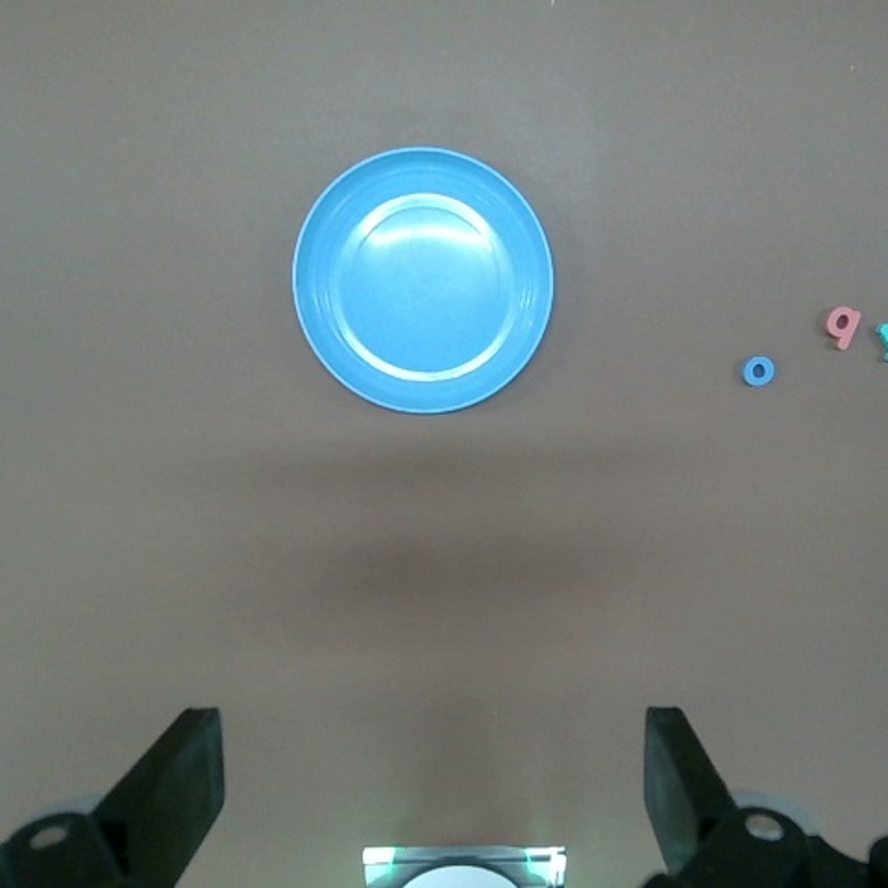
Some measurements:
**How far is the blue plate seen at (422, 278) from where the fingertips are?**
443 mm

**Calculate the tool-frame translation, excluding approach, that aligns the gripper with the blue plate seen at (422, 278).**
36 mm to the left, then 162 mm up

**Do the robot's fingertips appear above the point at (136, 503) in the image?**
no

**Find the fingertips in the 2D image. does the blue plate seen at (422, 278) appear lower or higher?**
higher

